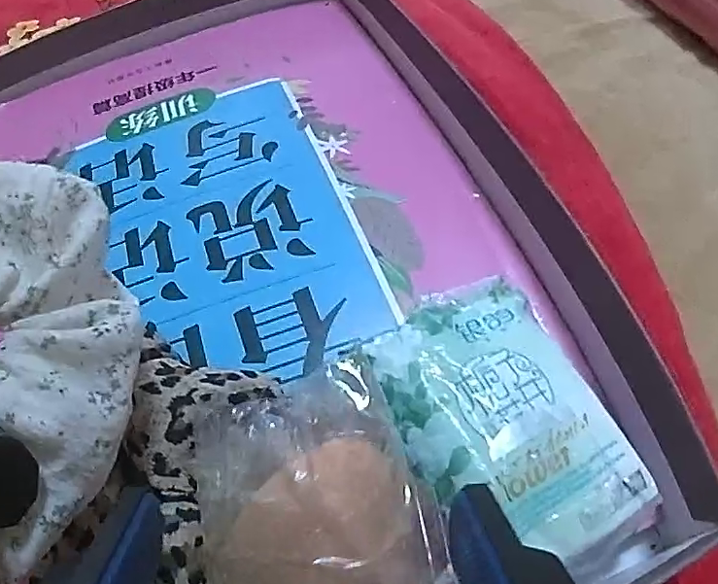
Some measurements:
How far into the scene is the spot at x=2, y=353, counting from the camera in cm? 10.7
Depth to the spot at x=350, y=439, please. I need it in cm. 12.1
Given the spot at x=542, y=251 and the spot at x=502, y=91, return the one closer to the camera. spot at x=542, y=251
